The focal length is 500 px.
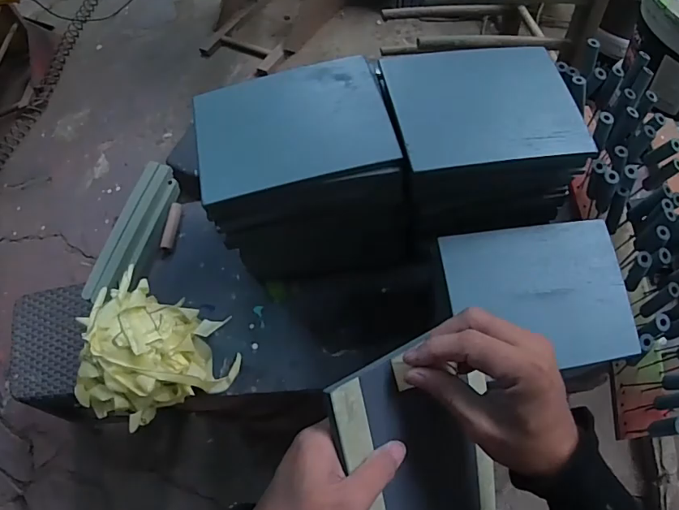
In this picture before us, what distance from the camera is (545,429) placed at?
26.1cm

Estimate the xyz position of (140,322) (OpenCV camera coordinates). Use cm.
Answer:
(-24.2, 7.9, 56.8)

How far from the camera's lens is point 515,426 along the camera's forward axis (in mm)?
265

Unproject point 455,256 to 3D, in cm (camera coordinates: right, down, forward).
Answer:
(12.0, 0.0, 50.9)

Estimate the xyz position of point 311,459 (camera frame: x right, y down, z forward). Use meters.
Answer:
(-0.015, 0.120, 0.276)

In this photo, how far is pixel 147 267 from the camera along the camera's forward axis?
29.52 inches

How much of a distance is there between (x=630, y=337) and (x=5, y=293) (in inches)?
87.74

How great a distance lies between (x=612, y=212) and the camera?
1.945 feet

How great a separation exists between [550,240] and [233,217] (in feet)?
1.139

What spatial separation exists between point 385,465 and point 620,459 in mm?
1411

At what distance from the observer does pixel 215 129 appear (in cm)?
52.6

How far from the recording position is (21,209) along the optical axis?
6.612 ft

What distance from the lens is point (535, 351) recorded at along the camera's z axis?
0.267 metres

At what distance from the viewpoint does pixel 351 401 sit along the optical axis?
0.942ft

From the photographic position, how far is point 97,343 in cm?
54.4

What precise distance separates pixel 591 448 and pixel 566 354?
0.621 feet
